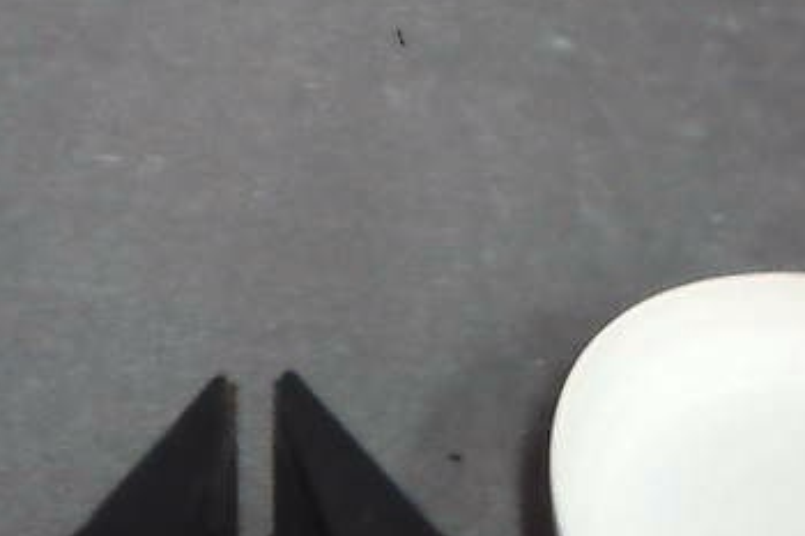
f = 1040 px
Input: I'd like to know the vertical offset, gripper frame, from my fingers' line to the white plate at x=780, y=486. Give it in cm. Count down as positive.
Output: 11
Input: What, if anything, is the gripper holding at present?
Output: The gripper is not holding anything.
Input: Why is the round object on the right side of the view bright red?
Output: The round object on the right is not bright red; it is white.
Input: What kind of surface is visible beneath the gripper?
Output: A plain grey, flat surface
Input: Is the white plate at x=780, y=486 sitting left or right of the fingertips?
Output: right
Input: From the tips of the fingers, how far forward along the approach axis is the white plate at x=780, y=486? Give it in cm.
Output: 12
